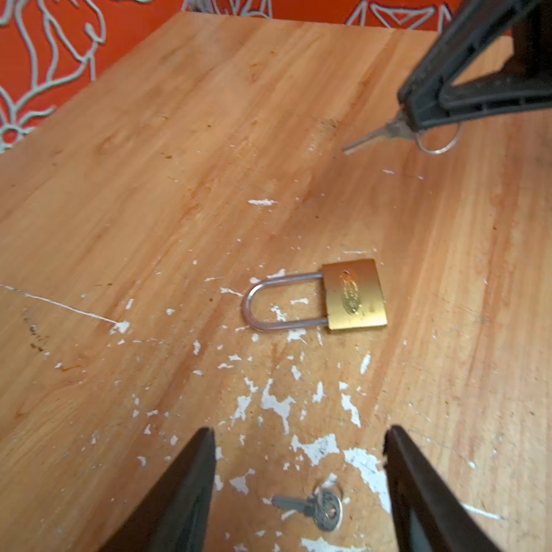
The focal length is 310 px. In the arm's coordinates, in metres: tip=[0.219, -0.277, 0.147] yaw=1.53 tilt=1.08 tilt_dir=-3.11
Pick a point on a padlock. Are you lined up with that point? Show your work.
Padlock: pixel (355, 303)
Going straight down, the gripper lands at: (322, 471)
Gap right in the image ≈ 0.033 m
Gap up in the image ≈ 0.103 m
Image right, in the arm's axes = (cos(yaw), sin(yaw)) = (cos(1.53), sin(1.53)) = (0.041, 0.999)
Image up, in the arm's axes = (-sin(yaw), cos(yaw)) = (-0.999, 0.041)
Move = gap right × image right + gap up × image up = 0.033 × (0.041, 0.999) + 0.103 × (-0.999, 0.041) = (-0.102, 0.037) m
Goal = tip + move = (0.219, -0.277) + (-0.102, 0.037) = (0.117, -0.240) m
Distance to move = √((-0.102)² + 0.037²) = 0.109 m
Lined up (within 0.02 m)? 0.109 ≥ 0.02, so no
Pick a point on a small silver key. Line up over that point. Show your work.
Small silver key: pixel (322, 507)
Going straight down, the gripper lands at: (322, 471)
Gap right in the image ≈ -0.002 m
Gap up in the image ≈ -0.018 m
Image right, in the arm's axes = (cos(yaw), sin(yaw)) = (cos(1.53), sin(1.53)) = (0.041, 0.999)
Image up, in the arm's axes = (-sin(yaw), cos(yaw)) = (-0.999, 0.041)
Move = gap right × image right + gap up × image up = -0.002 × (0.041, 0.999) + (-0.018) × (-0.999, 0.041) = (0.018, -0.003) m
Goal = tip + move = (0.219, -0.277) + (0.018, -0.003) = (0.237, -0.280) m
Distance to move = √(0.018² + (-0.003)²) = 0.018 m
Lined up before the move (within 0.02 m)? 0.018 < 0.02, so yes
